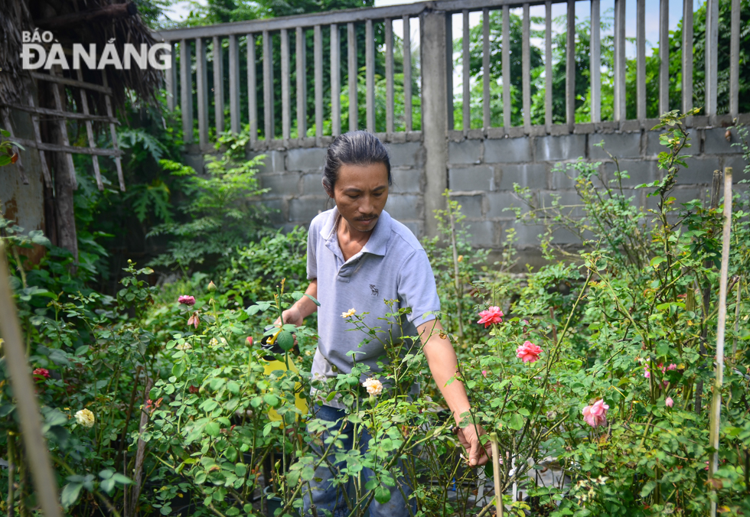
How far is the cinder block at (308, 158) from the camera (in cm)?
510.5
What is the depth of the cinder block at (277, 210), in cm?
521.5
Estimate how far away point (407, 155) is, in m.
4.86
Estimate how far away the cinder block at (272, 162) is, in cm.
519.5
